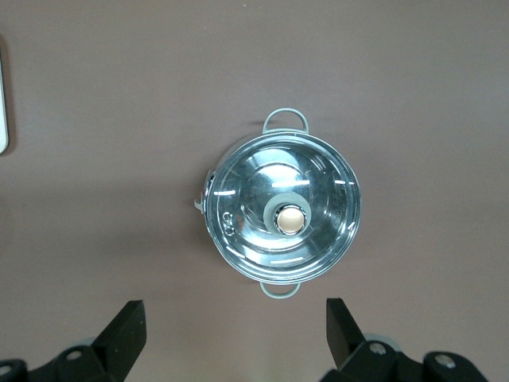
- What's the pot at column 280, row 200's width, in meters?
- 0.245 meters
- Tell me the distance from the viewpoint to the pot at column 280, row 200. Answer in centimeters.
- 43.5 centimeters
